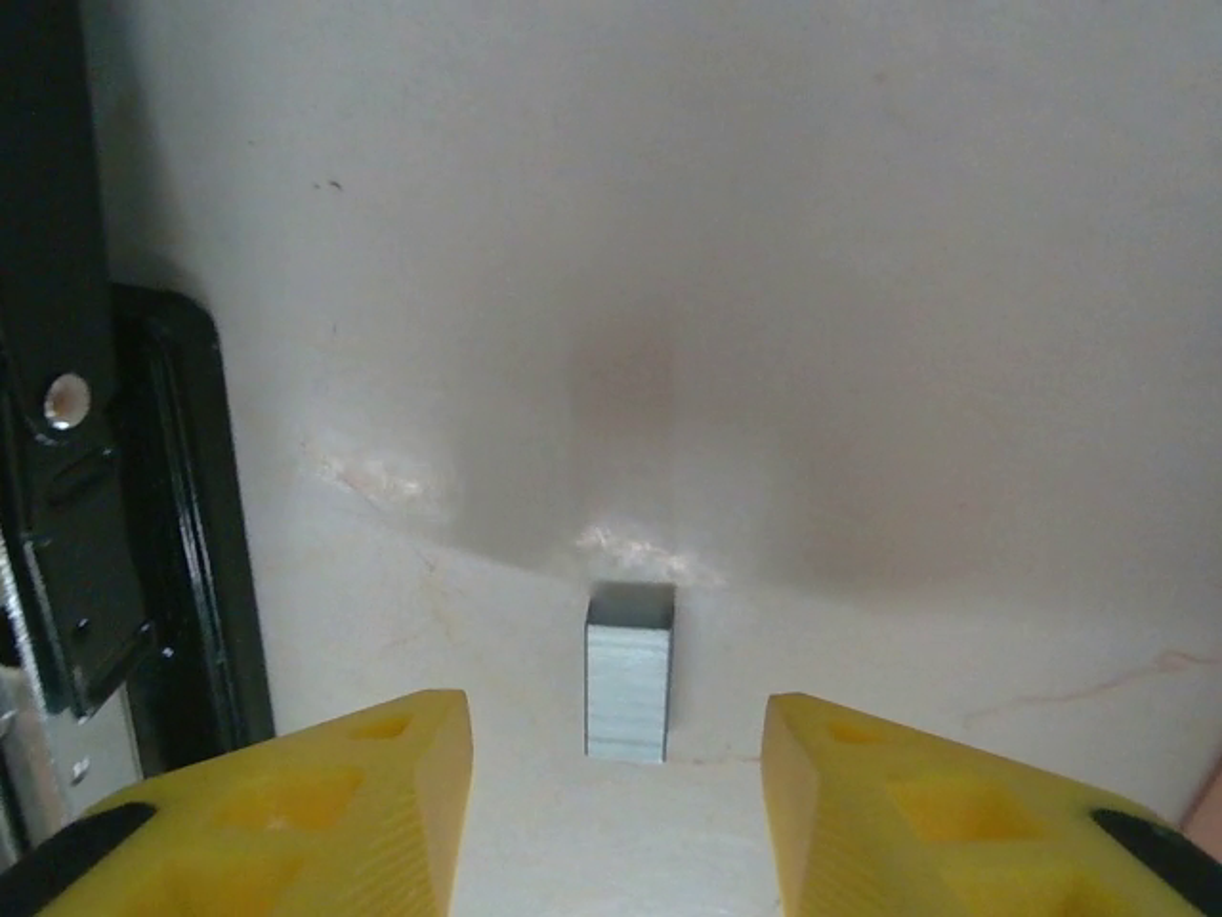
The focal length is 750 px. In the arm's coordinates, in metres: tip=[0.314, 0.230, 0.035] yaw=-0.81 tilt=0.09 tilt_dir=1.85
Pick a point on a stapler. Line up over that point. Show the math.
Stapler: pixel (115, 480)
Where the gripper would land: (627, 632)
Offset right in the picture ≈ -0.063 m
Offset up in the picture ≈ 0.028 m
Picture right, in the arm's axes = (cos(yaw), sin(yaw)) = (cos(-0.81), sin(-0.81)) = (0.689, -0.724)
Picture up, in the arm's axes = (-sin(yaw), cos(yaw)) = (0.724, 0.689)
Move = offset right × picture right + offset up × picture up = -0.063 × (0.689, -0.724) + 0.028 × (0.724, 0.689) = (-0.023, 0.065) m
New position = tip + move = (0.314, 0.230) + (-0.023, 0.065) = (0.291, 0.295) m
Distance to move = √((-0.023)² + 0.065²) = 0.069 m
Lined up already (within 0.02 m)? 0.069 ≥ 0.02, so no
